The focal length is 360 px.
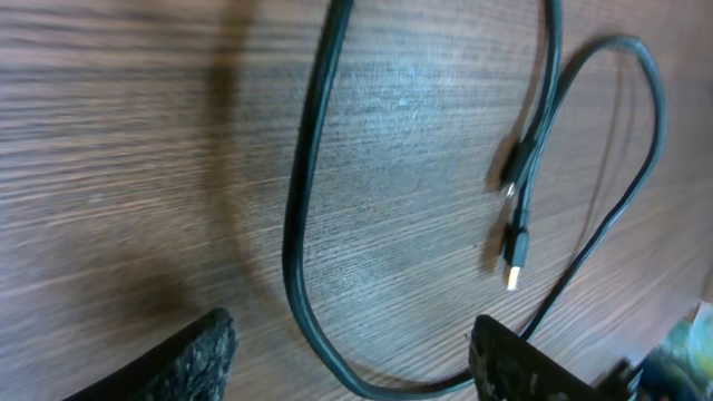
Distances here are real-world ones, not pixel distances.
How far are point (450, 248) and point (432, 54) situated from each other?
0.085 m

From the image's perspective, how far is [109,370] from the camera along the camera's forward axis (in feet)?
0.309

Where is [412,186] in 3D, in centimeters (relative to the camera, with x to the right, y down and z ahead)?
(2.1, -0.6, 13.9)

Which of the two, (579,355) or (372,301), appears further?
(579,355)

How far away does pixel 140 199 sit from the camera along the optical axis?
87mm

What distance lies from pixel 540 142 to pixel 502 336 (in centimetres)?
12.4

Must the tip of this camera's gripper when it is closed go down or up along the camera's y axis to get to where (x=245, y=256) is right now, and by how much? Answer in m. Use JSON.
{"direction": "up", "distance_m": 0.017}

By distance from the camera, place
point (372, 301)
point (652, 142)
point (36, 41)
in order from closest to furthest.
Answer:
point (36, 41) < point (372, 301) < point (652, 142)

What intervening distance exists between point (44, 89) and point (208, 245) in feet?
0.163

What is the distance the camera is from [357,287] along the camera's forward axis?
13.8 cm

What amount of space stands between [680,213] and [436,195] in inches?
16.19

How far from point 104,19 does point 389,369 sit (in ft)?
0.531

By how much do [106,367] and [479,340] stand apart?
9.7cm

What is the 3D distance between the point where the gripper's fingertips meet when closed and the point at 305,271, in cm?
3.3

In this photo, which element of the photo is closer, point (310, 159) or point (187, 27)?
point (187, 27)

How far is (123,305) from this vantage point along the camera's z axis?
91 mm

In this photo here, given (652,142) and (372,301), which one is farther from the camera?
(652,142)

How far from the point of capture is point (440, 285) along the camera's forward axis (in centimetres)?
17.0

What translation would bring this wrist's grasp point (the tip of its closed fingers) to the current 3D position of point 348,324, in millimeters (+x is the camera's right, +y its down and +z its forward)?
(-3, 14, 46)

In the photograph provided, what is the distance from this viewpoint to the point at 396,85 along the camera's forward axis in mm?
120

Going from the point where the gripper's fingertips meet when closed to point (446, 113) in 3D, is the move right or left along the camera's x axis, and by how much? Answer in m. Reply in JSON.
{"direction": "right", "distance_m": 0.035}

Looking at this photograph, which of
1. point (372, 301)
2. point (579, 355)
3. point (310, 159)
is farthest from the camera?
point (579, 355)

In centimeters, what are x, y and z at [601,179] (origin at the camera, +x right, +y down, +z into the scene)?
(16.5, -1.5, 24.4)

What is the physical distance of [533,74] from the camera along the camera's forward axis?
16.3 centimetres

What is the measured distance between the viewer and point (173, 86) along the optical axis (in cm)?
8.3

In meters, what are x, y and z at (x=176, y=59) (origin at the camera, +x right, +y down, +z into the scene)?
(-0.042, -0.033, 0.082)

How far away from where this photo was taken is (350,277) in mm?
134
